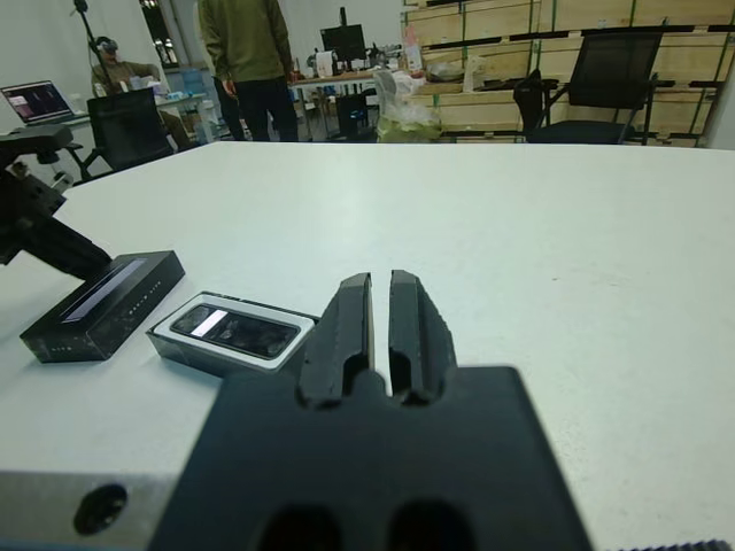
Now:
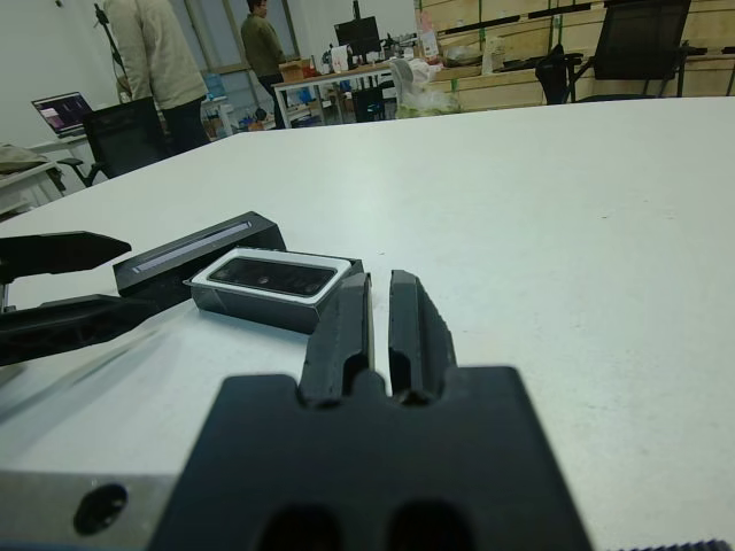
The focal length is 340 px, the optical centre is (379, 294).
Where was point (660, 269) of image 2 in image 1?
[599, 340]
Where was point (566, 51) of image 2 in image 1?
[543, 76]
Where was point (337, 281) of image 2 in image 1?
[301, 341]
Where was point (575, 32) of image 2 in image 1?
[553, 58]
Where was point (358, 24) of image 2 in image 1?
[345, 31]
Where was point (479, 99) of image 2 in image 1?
[459, 115]
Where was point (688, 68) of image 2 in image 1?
[656, 99]
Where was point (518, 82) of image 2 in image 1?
[497, 102]
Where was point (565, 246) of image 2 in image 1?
[517, 308]
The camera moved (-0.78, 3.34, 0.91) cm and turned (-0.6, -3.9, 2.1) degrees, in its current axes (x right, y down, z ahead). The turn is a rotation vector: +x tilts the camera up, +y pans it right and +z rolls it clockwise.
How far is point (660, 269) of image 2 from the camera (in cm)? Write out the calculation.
Same point in image 1: (599, 340)
Lens distortion: small
With the camera's turn undone = (599, 340) rotated by (0.6, 3.9, -2.1) degrees = (635, 330)
Shift in y = 330 - 269 = 61 px
Pixels from centre = 330 - 294 = 36 px
Depth = (focal length * move down - pixels from centre * move ahead) / shift = (340 * 3.34 - 36 * 0.91) / 61 = (1135.6 - 32.76) / 61 = 1102.84 / 61 = 18.1 cm
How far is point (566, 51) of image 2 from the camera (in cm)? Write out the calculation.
Same point in image 1: (543, 76)
Lens distortion: small
With the camera's turn undone = (543, 76) rotated by (0.6, 3.9, -2.1) degrees = (565, 56)
Shift in y = 56 - 51 = 5 px, too small to triangulate
Estimated depth: about 235.0 cm
